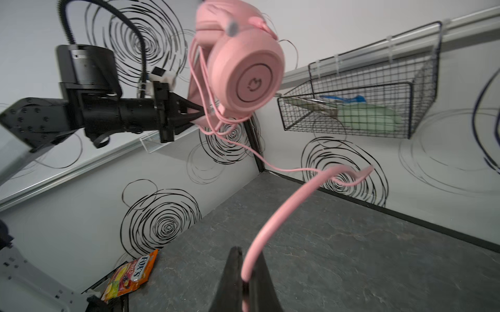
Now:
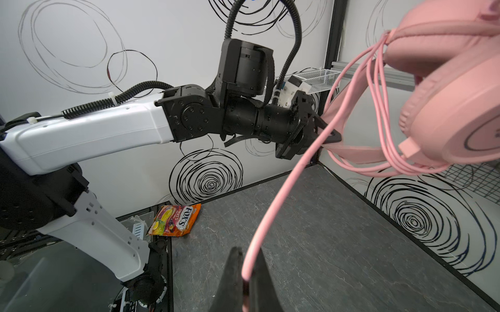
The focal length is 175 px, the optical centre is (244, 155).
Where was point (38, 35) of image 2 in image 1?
out of view
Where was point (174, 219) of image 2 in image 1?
[128, 273]
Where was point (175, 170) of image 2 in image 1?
[125, 225]
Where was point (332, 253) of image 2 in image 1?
[280, 237]
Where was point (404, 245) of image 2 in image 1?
[335, 204]
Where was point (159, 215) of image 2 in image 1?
[113, 277]
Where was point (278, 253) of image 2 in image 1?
hidden
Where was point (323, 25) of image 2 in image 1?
hidden
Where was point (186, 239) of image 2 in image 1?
[144, 289]
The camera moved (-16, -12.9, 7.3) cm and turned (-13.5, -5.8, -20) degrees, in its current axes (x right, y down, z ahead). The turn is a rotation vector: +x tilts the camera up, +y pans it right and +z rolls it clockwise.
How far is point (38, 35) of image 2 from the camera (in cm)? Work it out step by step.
In image 1: out of view, so can't triangulate
Estimated depth ≈ 39.6 cm
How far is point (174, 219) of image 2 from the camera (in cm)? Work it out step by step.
In image 1: (128, 273)
Lens distortion: small, but non-square pixels can throw off triangulation
Estimated depth ≈ 61.3 cm
